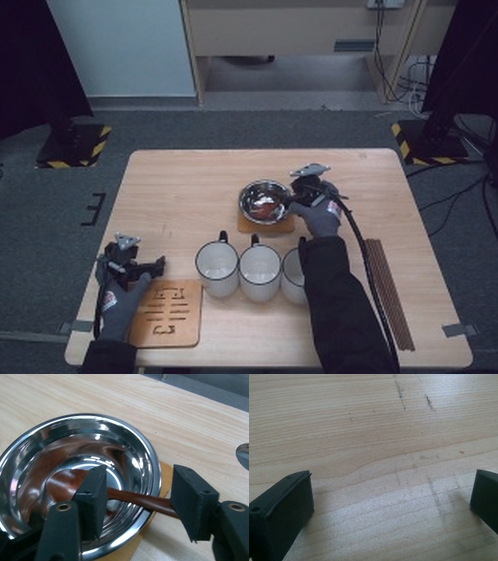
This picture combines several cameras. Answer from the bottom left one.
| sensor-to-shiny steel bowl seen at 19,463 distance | 15.0 cm |
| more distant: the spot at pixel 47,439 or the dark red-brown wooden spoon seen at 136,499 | The spot at pixel 47,439 |
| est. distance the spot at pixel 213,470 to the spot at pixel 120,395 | 17.9 cm |
